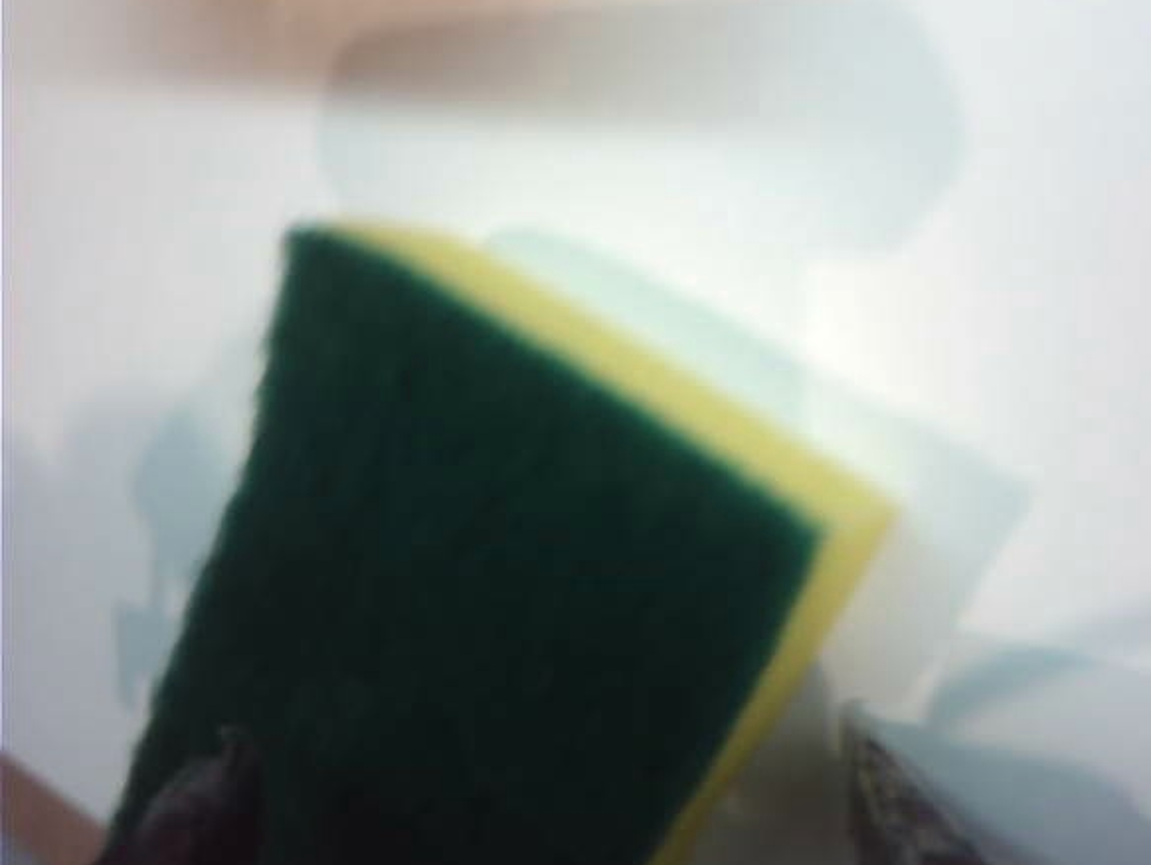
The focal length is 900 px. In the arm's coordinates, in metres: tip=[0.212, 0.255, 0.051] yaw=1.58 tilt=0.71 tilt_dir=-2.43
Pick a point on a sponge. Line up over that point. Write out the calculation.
Sponge: at (521, 584)
Spot straight below the gripper: (560, 749)
Offset right in the picture ≈ -0.004 m
Offset up in the picture ≈ 0.018 m
Picture right, in the arm's axes = (cos(yaw), sin(yaw)) = (cos(1.58), sin(1.58)) = (-0.009, 1.000)
Picture up, in the arm's axes = (-sin(yaw), cos(yaw)) = (-1.000, -0.009)
Move = offset right * picture right + offset up * picture up = -0.004 * (-0.009, 1.000) + 0.018 * (-1.000, -0.009) = (-0.018, -0.004) m
Target = tip + move = (0.212, 0.255) + (-0.018, -0.004) = (0.194, 0.251) m
Distance to move = sqrt((-0.018)^2 + (-0.004)^2) = 0.018 m
Lined up already (within 0.02 m)? 0.018 < 0.02, so yes
